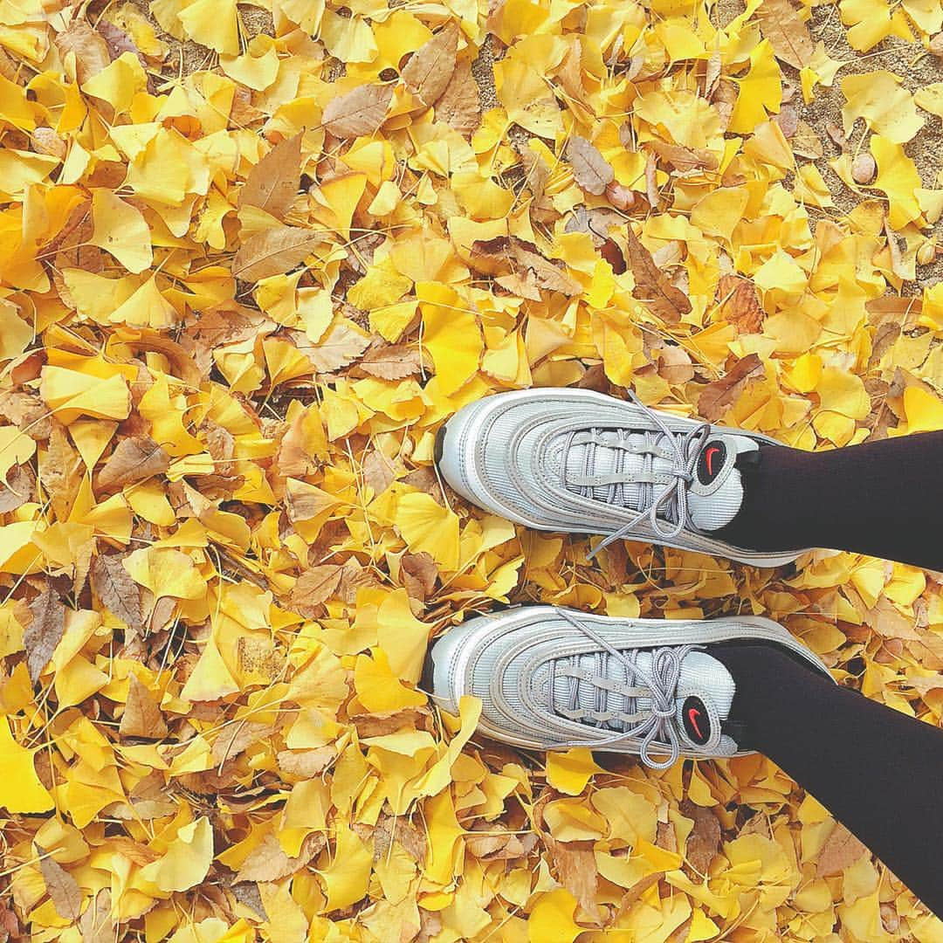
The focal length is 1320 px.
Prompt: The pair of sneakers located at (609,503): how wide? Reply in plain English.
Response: The span of the pair of sneakers located at (609,503) from edge to edge is 0.248 m.

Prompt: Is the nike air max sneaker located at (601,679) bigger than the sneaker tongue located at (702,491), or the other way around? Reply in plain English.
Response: Regardless of how they appear in the image, the bigger of the nike air max sneaker located at (601,679) and the sneaker tongue located at (702,491) is the nike air max sneaker.

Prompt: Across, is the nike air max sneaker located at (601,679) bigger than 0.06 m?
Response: yes

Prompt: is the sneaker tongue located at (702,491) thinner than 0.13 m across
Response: yes

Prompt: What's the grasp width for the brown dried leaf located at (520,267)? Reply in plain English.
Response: The width across the brown dried leaf located at (520,267) works out to 0.036 m.

